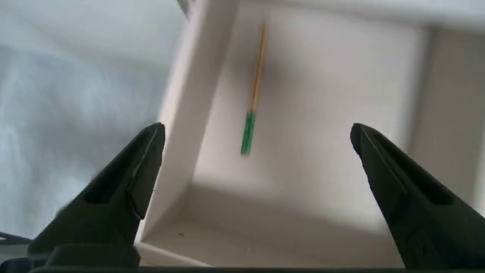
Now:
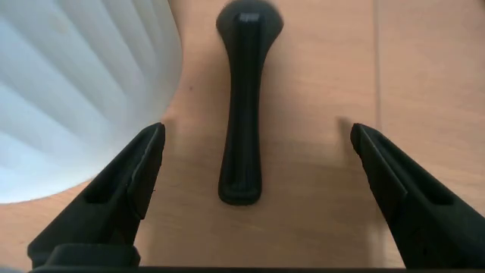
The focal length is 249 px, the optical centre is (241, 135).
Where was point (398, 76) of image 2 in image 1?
out of view
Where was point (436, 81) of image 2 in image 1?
out of view
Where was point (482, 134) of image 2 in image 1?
out of view
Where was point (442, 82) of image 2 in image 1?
out of view
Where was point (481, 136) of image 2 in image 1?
out of view
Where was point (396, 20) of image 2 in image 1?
out of view
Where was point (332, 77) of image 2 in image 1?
out of view
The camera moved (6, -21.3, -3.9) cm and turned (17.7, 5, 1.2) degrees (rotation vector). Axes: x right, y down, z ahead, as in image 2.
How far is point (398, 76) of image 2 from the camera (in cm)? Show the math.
Match in image 1: out of view, so can't triangulate
Depth by eye ~ 16.4 cm
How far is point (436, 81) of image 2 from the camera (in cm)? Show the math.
Match in image 1: out of view, so can't triangulate
Depth by eye ~ 16.1 cm
